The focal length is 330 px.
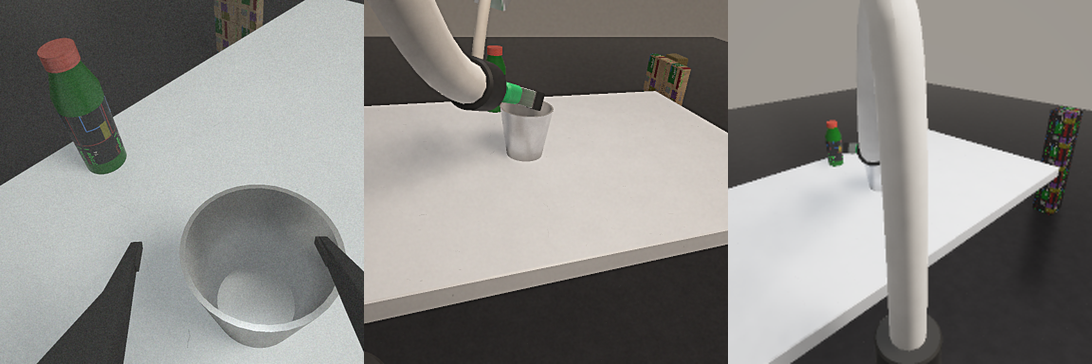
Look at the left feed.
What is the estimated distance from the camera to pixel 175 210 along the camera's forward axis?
0.996ft

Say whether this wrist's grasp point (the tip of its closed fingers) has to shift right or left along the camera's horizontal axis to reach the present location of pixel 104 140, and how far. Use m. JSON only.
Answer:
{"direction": "left", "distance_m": 0.095}

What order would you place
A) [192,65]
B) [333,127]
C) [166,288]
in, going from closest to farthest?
1. [166,288]
2. [333,127]
3. [192,65]

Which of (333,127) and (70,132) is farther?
(333,127)

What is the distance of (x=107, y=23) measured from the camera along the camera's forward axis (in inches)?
93.34

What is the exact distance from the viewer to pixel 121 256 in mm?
281

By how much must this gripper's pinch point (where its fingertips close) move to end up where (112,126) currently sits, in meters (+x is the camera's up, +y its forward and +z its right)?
(0.081, 0.161, -0.088)

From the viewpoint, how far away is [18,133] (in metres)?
1.692

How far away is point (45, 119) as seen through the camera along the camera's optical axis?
173.7 cm

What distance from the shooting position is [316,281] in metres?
0.196

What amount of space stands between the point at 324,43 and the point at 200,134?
0.228 meters

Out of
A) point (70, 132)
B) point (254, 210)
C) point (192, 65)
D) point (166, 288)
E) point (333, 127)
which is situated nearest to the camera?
point (254, 210)

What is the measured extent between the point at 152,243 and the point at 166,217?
0.027m

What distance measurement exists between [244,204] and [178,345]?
109mm

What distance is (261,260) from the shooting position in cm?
24.8

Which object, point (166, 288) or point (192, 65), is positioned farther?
point (192, 65)

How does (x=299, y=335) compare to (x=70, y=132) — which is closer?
(x=299, y=335)

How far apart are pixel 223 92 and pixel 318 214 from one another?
25.5 cm

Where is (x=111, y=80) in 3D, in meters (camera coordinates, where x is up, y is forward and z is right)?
(0.571, 1.883, -0.402)

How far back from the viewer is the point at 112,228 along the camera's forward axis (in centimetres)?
30.1

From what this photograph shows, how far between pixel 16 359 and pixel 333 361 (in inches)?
8.53

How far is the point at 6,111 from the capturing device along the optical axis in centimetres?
184.0

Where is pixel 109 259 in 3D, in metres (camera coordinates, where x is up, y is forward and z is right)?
(-0.065, 0.281, -0.061)

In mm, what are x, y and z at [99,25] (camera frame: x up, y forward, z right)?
(1111, 2367, -584)

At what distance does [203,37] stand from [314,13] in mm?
1679

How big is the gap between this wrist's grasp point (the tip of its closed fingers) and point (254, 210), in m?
0.064

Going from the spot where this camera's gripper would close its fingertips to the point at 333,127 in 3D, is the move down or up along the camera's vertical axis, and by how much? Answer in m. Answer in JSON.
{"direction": "up", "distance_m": 0.084}
